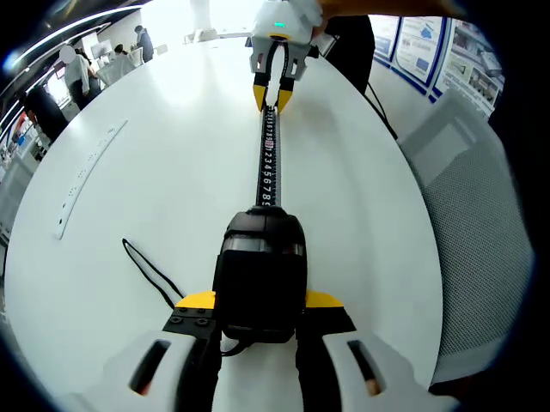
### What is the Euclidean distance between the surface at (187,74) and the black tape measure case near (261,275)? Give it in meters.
It comes to 0.659 meters.

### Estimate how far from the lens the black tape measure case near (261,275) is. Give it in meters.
I'd say 0.080 meters.

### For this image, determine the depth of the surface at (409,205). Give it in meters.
Looks like 0.177 meters.

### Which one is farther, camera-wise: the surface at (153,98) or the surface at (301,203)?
It would be the surface at (153,98).

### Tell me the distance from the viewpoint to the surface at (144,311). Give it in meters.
Around 0.123 meters.

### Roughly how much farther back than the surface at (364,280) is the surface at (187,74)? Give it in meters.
About 0.306 meters.

